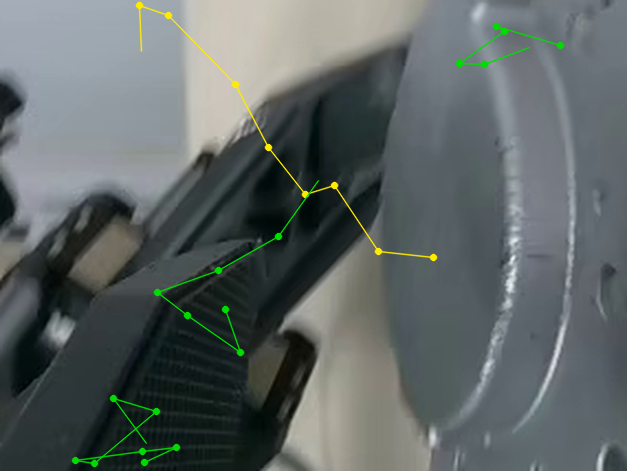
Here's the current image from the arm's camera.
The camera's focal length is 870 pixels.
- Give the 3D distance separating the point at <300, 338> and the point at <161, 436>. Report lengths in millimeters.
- Around 99 mm.
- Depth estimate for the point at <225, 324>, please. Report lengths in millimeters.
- Roughly 91 mm from the viewpoint.
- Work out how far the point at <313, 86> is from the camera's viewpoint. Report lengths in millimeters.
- Maybe 151 mm.
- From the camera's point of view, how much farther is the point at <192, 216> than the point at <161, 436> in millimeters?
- It's 81 mm farther away.
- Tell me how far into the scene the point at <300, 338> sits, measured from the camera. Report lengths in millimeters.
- That's 173 mm.
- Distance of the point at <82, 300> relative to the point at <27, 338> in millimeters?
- Somewhere around 10 mm.
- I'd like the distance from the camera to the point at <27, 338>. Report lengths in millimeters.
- About 157 mm.
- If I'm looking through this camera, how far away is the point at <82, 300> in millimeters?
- That's 159 mm.
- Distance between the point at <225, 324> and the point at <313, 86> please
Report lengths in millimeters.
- 70 mm or so.
